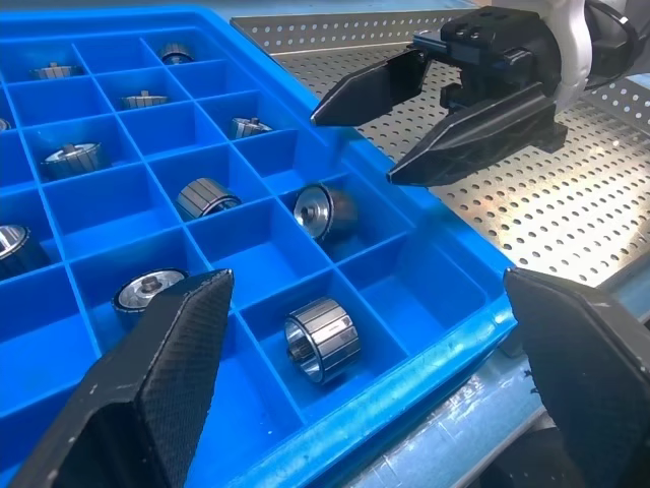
Say how far the metal rollers at column 322, row 342 is from the spot at pixel column 153, row 37. Answer in inches. Use a full sentence. Don't guess: give "missing" if it isn't shown.
Answer:
The straight-line distance between the metal rollers at column 322, row 342 and the spot at pixel column 153, row 37 is 12.2 in.
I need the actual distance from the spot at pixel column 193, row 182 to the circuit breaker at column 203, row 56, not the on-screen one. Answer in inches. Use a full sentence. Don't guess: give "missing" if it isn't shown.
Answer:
missing
